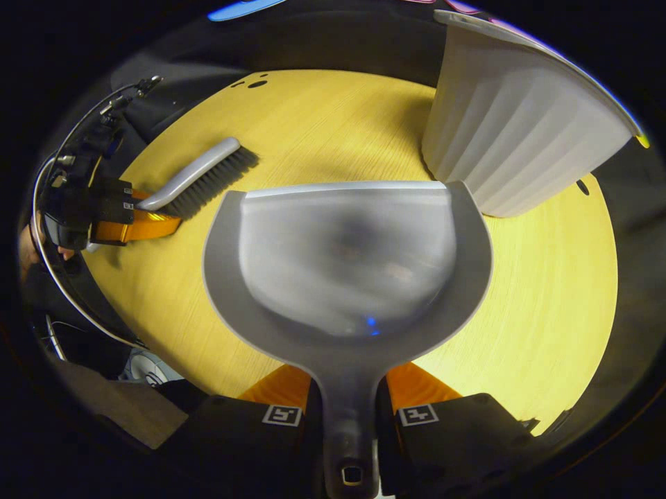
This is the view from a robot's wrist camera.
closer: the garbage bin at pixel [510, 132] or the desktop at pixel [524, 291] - The garbage bin
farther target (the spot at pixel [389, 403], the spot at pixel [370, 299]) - The spot at pixel [370, 299]
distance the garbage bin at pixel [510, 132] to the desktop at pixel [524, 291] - 0.20 meters
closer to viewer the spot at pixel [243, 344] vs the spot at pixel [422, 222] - The spot at pixel [422, 222]
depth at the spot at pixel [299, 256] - 0.17 meters
